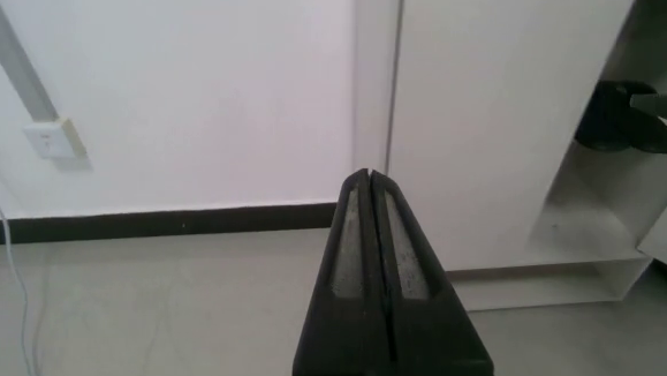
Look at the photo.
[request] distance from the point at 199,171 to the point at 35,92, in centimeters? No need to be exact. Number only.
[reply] 30
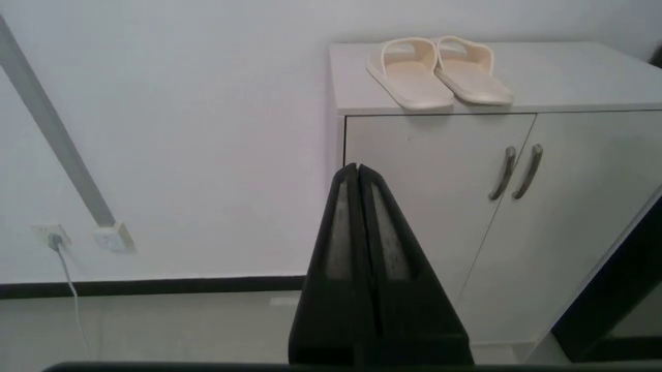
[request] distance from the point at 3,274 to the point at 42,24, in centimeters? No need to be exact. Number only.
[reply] 78
